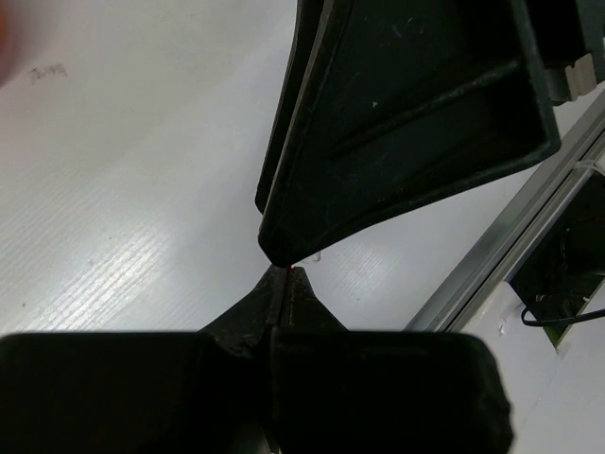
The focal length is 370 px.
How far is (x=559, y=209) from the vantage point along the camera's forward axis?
449mm

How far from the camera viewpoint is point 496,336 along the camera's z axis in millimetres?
417

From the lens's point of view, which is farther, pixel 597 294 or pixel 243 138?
pixel 597 294

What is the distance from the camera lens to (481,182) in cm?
9.6

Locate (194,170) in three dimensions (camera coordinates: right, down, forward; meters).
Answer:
(-0.094, -0.052, 0.321)

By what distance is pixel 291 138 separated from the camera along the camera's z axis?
3.79 inches

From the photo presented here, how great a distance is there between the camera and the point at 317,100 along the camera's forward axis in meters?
0.091

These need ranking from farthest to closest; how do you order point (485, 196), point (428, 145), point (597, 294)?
1. point (597, 294)
2. point (485, 196)
3. point (428, 145)

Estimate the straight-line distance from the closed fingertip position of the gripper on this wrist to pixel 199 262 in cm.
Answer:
19.2

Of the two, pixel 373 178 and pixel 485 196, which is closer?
pixel 373 178

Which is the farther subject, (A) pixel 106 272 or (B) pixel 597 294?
(B) pixel 597 294

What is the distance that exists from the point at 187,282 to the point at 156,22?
0.223 metres

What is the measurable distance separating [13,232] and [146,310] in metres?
0.115

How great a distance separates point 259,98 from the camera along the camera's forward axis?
34.0 cm

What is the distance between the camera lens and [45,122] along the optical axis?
28.7cm

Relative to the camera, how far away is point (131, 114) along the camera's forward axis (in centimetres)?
30.6

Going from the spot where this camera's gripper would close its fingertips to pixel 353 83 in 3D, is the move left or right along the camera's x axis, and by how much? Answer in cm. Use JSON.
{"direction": "right", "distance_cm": 1.8}

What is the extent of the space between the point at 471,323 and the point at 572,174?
247 millimetres

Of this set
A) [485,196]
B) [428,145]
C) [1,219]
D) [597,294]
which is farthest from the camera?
[597,294]

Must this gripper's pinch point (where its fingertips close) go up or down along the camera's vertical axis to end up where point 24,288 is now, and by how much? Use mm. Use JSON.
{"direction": "down", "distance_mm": 27}

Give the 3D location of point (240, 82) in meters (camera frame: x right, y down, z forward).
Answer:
(-0.056, -0.133, 0.334)

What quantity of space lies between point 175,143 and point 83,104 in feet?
0.247

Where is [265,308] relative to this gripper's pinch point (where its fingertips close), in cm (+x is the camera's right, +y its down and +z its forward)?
(-0.4, 0.4, -5.4)

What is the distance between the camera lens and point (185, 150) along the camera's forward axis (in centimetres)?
31.9

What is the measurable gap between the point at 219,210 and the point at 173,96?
0.345 feet

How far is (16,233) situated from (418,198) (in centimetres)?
30.7

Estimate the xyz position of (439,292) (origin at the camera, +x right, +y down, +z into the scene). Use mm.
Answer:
(148, 68, 403)
